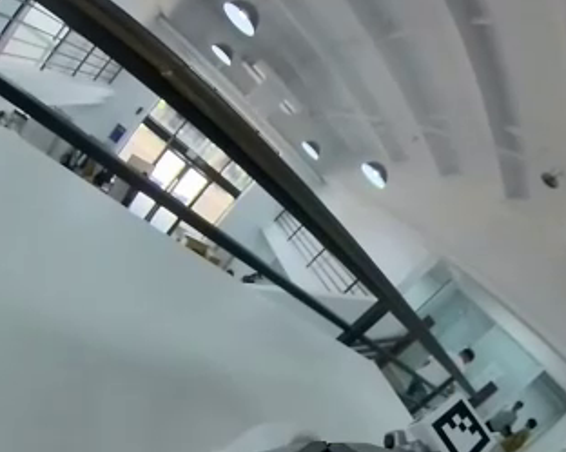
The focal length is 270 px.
Query: 30 cm: is the spot at column 372, row 403 farther than that from the camera? Return a boolean.
Result: True
Query: From the camera, how far is the spot at column 447, row 193?
Result: 504 cm.
Query: At what distance from the camera does the spot at column 135, row 275 appear?
Result: 36 cm.
Query: Depth check: which is nearer the camera, the spot at column 144, row 102 or the spot at column 285, row 334?
Result: The spot at column 285, row 334.
Query: Find the depth of the spot at column 448, row 412.
Result: 19 cm.
